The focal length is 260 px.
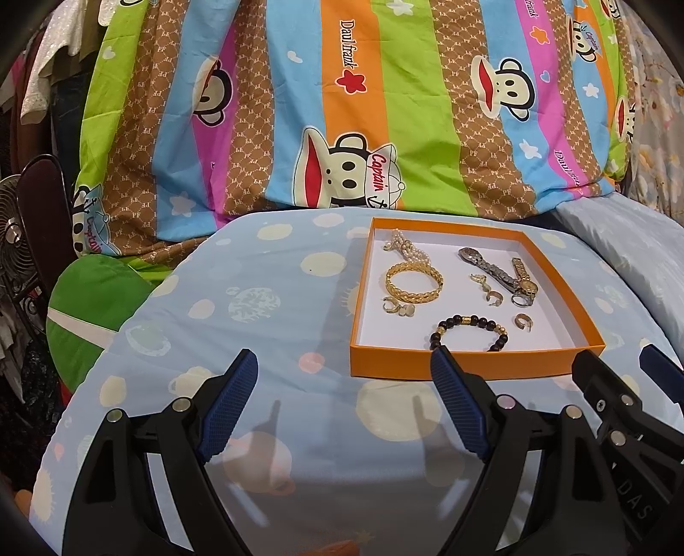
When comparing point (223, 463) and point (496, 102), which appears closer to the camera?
point (223, 463)

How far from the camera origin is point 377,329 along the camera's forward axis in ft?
0.68

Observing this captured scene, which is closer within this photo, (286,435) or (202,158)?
(286,435)

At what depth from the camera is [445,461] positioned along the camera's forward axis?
0.12 meters

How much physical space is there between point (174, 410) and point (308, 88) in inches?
22.02

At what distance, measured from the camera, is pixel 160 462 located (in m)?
0.11

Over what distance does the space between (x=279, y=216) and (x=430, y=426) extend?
0.38m

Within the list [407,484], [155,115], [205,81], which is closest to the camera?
[407,484]

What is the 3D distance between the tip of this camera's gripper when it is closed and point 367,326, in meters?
0.08

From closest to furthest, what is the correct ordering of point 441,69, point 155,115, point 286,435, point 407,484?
point 407,484 < point 286,435 < point 155,115 < point 441,69

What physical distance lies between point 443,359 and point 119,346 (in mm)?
280

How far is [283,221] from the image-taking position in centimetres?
39.5

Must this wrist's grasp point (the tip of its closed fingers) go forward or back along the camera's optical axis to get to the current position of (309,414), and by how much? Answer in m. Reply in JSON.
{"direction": "forward", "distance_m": 0.019}

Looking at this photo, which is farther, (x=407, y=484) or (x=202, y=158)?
(x=202, y=158)

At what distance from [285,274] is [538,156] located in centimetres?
62.3

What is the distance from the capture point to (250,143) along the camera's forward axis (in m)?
0.51

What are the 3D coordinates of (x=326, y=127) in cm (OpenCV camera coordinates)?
(-2.8, -28.9, 44.7)

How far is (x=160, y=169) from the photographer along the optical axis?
40.5 centimetres

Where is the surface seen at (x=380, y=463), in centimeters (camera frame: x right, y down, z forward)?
(2.2, 10.4, 12.0)

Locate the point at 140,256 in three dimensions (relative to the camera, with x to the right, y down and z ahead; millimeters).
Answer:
(-416, -45, 428)

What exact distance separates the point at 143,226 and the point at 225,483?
0.52 m

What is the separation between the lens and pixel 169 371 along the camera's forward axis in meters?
0.17

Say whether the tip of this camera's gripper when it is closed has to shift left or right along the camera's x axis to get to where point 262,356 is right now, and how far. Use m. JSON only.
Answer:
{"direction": "left", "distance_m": 0.060}

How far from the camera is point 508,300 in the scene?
8.79 inches

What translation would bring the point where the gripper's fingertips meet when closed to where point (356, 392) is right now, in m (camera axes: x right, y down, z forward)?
(0.010, 0.040, 0.030)

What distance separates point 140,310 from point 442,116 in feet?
2.04

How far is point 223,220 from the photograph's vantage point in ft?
1.75
